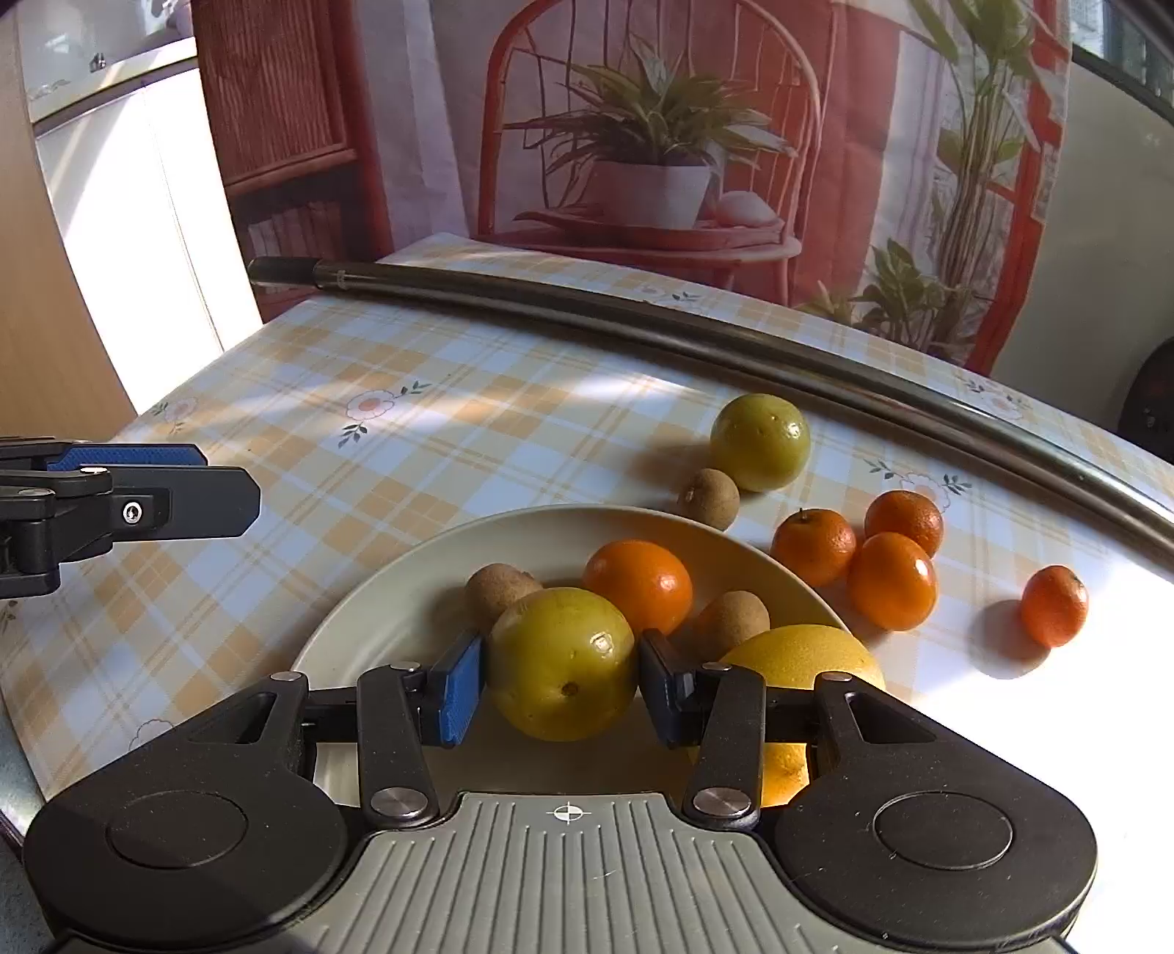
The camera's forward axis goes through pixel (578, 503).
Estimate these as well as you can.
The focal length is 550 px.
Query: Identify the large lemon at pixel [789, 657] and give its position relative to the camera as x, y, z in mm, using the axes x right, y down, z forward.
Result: (60, 38, 133)
